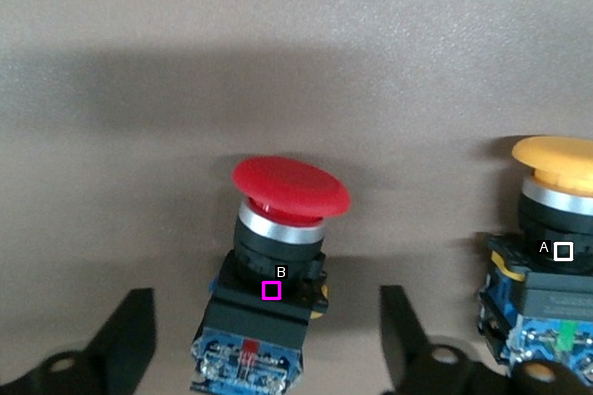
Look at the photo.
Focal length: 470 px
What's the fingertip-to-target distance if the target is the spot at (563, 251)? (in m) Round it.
~0.10 meters.
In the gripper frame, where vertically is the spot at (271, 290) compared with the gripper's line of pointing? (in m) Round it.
Up: 0.01 meters.
